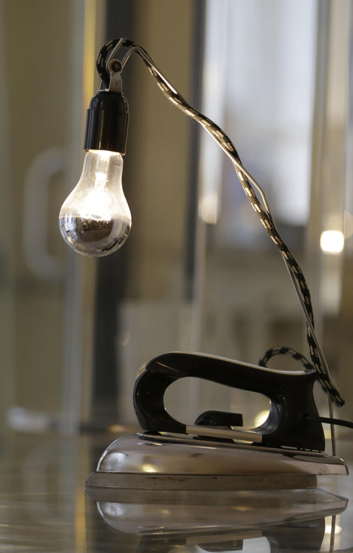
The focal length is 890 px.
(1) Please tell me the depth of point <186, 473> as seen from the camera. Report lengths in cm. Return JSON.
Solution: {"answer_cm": 73.9}
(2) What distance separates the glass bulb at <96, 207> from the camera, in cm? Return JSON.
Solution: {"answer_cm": 73.0}
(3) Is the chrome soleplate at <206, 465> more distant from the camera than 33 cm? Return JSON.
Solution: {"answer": true}
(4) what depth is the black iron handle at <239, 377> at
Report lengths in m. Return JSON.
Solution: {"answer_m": 0.783}
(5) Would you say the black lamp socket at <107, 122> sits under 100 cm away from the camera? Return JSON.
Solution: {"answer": true}
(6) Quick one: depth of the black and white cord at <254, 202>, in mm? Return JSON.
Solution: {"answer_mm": 812}
